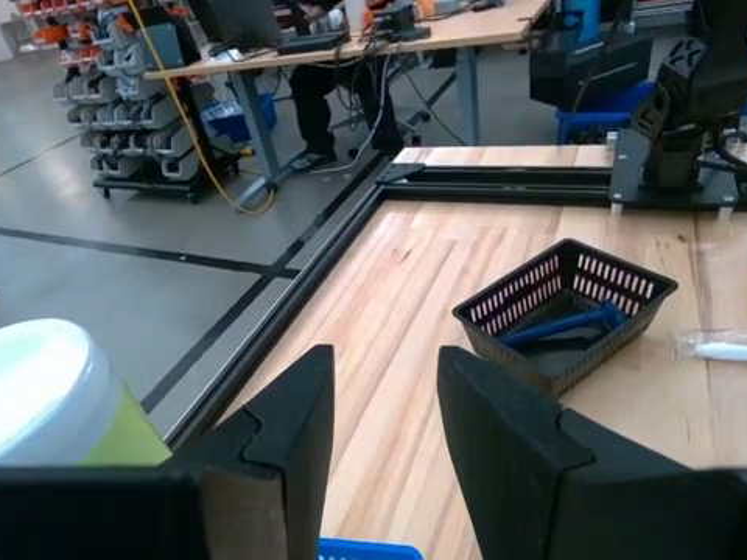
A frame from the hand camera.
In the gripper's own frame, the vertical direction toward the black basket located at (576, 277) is down.
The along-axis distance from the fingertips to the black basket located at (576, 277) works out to 375mm.
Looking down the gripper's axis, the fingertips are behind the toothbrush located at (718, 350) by 273mm.
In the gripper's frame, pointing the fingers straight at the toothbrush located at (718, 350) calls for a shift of 298mm to the right and 136mm down.
